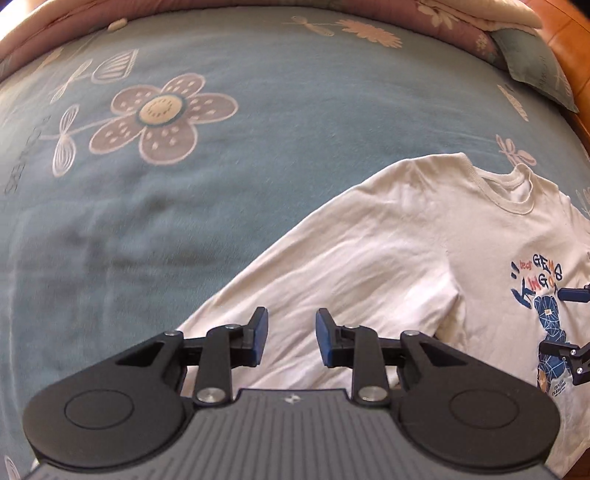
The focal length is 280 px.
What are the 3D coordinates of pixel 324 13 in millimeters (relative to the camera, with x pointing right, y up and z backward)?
(75, 549, -463)

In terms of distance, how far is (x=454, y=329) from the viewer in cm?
18.4

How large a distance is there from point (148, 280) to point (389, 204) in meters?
0.211

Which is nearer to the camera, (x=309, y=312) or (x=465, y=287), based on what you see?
(x=309, y=312)

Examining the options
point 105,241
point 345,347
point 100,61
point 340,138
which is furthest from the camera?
point 100,61

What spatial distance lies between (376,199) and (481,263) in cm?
12.9

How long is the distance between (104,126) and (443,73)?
592 millimetres

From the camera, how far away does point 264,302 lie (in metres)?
0.186

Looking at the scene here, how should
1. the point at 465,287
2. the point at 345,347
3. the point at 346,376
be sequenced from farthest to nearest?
the point at 465,287 > the point at 346,376 > the point at 345,347

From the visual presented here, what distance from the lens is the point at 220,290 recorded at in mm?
183

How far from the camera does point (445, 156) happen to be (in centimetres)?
27.7

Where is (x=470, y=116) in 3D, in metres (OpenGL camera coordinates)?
(0.299, 0.222, -0.350)

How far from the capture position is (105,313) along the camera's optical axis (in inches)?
6.75

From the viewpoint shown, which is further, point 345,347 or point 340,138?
point 340,138

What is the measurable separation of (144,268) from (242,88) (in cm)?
23.8

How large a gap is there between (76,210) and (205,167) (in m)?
0.134

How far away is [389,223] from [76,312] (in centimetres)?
27.4

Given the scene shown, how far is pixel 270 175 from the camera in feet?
0.778

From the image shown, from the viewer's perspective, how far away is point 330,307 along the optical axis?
19.0cm

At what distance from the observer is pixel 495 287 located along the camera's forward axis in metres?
0.222

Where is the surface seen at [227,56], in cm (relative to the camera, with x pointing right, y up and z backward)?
(-9.4, 28.0, -32.1)

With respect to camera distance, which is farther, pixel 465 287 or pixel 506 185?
pixel 506 185

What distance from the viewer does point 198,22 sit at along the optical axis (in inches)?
15.22
